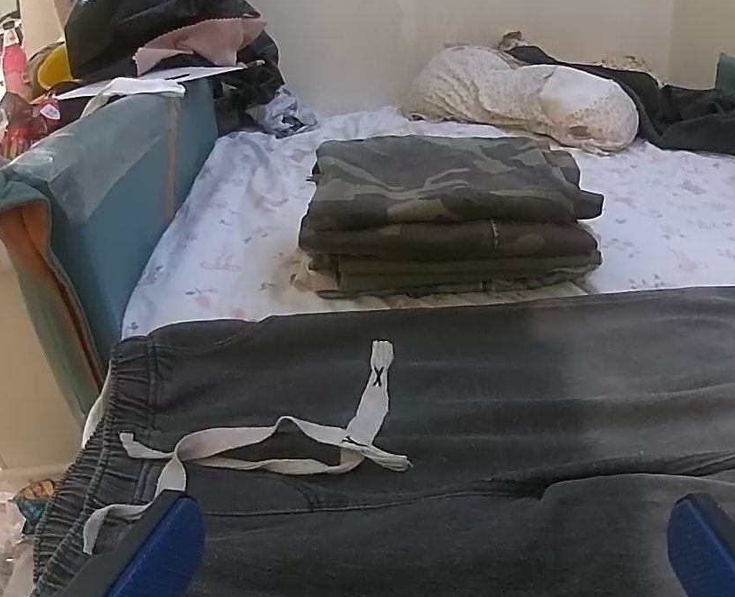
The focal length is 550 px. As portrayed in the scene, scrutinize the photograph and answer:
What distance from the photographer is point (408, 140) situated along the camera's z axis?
0.61 metres

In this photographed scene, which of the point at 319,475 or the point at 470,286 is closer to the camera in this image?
the point at 319,475

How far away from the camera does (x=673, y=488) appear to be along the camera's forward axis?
1.011 ft

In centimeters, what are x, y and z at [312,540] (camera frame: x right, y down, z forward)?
(-3.5, 14.1, 30.1)

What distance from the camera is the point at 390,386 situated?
0.45 m

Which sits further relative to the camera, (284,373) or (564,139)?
(564,139)

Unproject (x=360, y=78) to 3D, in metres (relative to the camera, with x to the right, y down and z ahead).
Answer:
(-0.033, -0.643, 1.520)

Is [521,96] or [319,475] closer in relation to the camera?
[319,475]

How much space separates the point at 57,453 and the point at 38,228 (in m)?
0.56

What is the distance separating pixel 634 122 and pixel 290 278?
93.8 cm

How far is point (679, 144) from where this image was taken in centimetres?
108.8

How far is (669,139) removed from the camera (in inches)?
43.24

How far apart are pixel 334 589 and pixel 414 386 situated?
198mm

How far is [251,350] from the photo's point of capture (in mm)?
479

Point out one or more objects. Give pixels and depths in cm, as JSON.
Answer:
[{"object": "pillow", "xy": [520, 98], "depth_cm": 118.4}, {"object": "pale drawstring", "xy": [319, 434], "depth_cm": 38.8}]

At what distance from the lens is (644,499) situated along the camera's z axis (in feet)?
1.00

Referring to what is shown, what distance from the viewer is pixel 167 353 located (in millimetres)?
459

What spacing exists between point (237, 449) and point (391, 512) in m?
0.13
